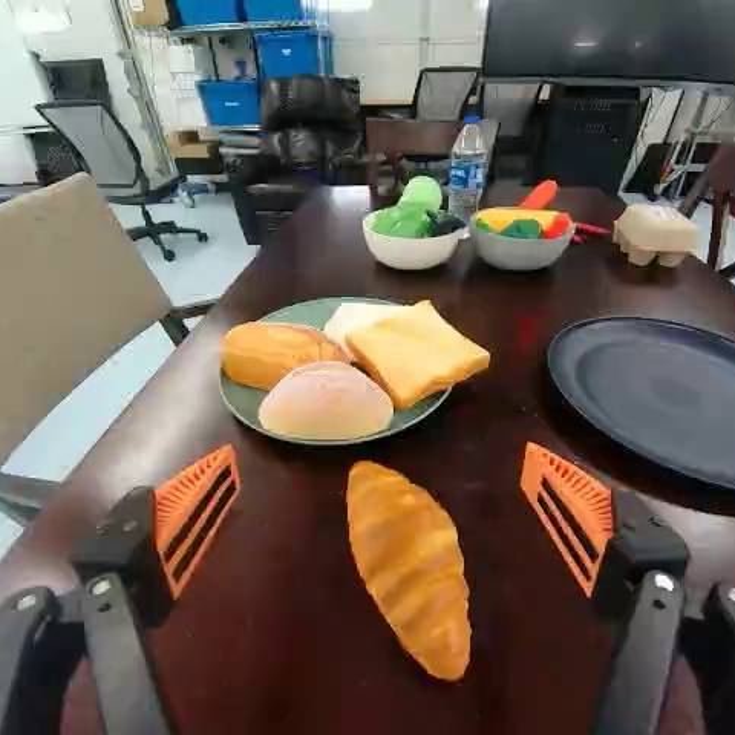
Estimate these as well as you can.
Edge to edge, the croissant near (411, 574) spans 0.06 m.
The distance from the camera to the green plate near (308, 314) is 0.48 m.
